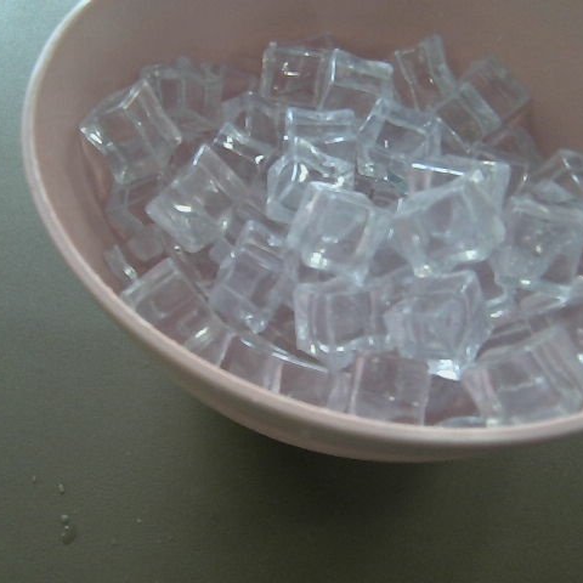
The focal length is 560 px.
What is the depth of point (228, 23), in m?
0.217
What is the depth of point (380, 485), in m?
0.200
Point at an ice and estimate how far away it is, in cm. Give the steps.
Location: (130, 128)
Edge pixels: (108, 97), (158, 172)
Size in the image = sqrt((158 - 108)^2 + (172 - 97)^2) = 90 px
Actual size: about 2.9 cm
Distance = focal length * actual size / size in the image = 560 * 2.9 / 90 = 18.0 cm
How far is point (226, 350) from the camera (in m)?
0.163
